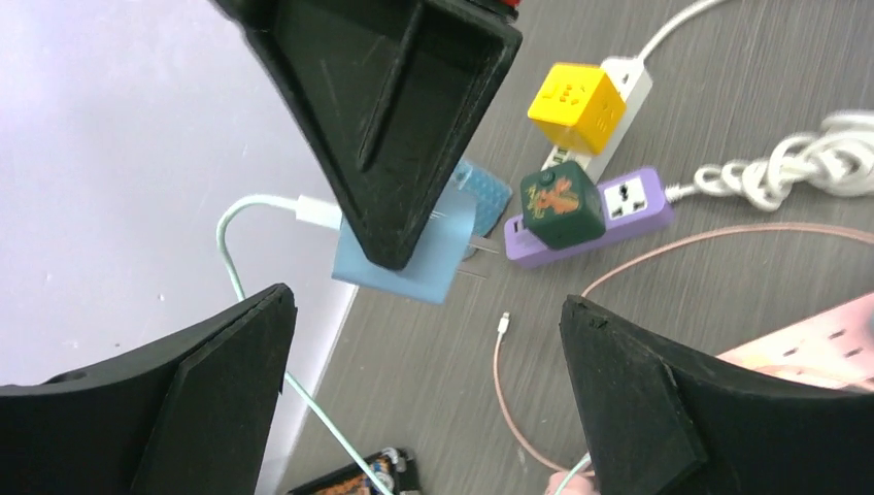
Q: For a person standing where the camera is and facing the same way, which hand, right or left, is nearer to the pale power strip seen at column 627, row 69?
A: right
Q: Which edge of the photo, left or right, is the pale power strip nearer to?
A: right
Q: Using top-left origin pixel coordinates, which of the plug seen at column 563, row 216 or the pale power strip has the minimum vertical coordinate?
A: the pale power strip
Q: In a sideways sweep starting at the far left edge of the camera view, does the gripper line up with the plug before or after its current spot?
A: after
